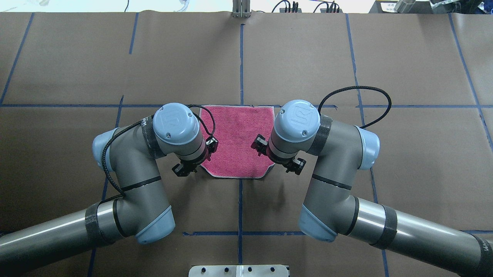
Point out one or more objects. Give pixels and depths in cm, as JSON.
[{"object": "aluminium frame post", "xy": [241, 8], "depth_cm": 99.1}]
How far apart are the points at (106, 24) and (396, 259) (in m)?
1.24
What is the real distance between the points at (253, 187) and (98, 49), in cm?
74.6
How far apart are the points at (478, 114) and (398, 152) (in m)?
0.32
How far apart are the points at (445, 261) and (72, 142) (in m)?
0.99
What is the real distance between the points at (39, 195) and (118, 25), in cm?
64.6
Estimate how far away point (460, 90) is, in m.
0.93
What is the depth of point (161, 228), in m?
0.49
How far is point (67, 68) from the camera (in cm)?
93.9
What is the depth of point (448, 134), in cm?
86.5
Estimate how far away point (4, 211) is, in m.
0.77
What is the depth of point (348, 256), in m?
0.74
